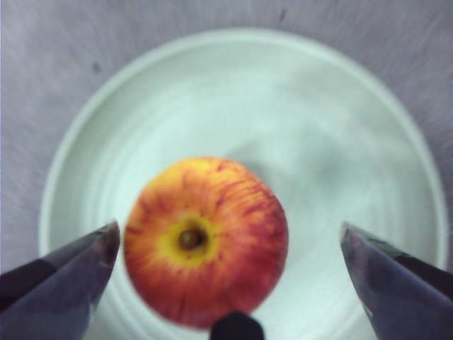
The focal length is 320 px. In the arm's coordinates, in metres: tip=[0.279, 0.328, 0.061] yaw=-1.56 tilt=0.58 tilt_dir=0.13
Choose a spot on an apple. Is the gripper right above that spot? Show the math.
Apple: at (207, 233)
Where the gripper would land: (231, 230)
Offset right in the picture ≈ -0.009 m
Offset up in the picture ≈ -0.002 m
Picture right, in the arm's axes = (cos(yaw), sin(yaw)) = (cos(-1.56), sin(-1.56)) = (0.011, -1.000)
Picture up, in the arm's axes = (-sin(yaw), cos(yaw)) = (1.000, 0.011)
Move = offset right · picture right + offset up · picture up = -0.009 · (0.011, -1.000) + (-0.002) · (1.000, 0.011) = (-0.002, 0.009) m
Goal = tip + move = (0.279, 0.328) + (-0.002, 0.009) = (0.277, 0.337) m
Length of the move = √((-0.002)² + 0.009²) = 0.009 m
Lined up (within 0.02 m)? 0.009 < 0.02, so yes
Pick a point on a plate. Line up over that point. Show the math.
Plate: at (274, 102)
Where the gripper would land: (231, 230)
Offset right in the picture ≈ 0.021 m
Offset up in the picture ≈ 0.077 m
Picture right, in the arm's axes = (cos(yaw), sin(yaw)) = (cos(-1.56), sin(-1.56)) = (0.011, -1.000)
Picture up, in the arm's axes = (-sin(yaw), cos(yaw)) = (1.000, 0.011)
Move = offset right · picture right + offset up · picture up = 0.021 · (0.011, -1.000) + 0.077 · (1.000, 0.011) = (0.077, -0.020) m
Goal = tip + move = (0.279, 0.328) + (0.077, -0.020) = (0.356, 0.308) m
Length of the move = √(0.077² + (-0.020)²) = 0.080 m
Lined up already (within 0.02 m)? 0.080 ≥ 0.02, so no
